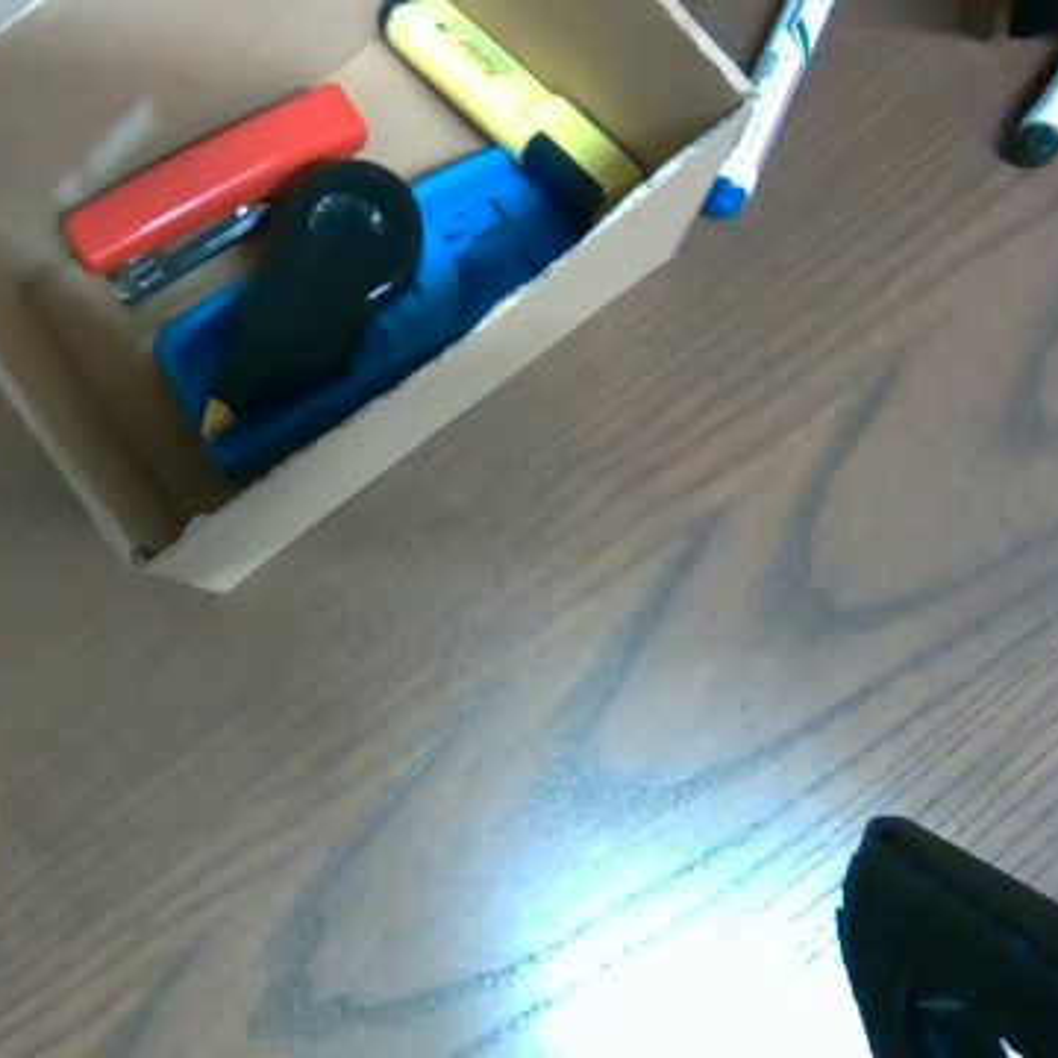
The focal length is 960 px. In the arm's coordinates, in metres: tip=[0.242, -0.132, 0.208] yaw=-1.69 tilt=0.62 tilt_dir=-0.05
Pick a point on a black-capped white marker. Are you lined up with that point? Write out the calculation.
Black-capped white marker: pixel (1044, 133)
Going straight down, the gripper lands at: (423, 744)
Error right in the picture ≈ 0.206 m
Error up in the picture ≈ 0.201 m
Picture right, in the arm's axes = (cos(yaw), sin(yaw)) = (cos(-1.69), sin(-1.69)) = (-0.119, -0.993)
Picture up, in the arm's axes = (-sin(yaw), cos(yaw)) = (0.993, -0.119)
Move = error right × picture right + error up × picture up = 0.206 × (-0.119, -0.993) + 0.201 × (0.993, -0.119) = (0.175, -0.228) m
Target = tip + move = (0.242, -0.132) + (0.175, -0.228) = (0.417, -0.360) m
Length of the move = √(0.175² + (-0.228)²) = 0.287 m
Lined up (within 0.02 m)? 0.287 ≥ 0.02, so no
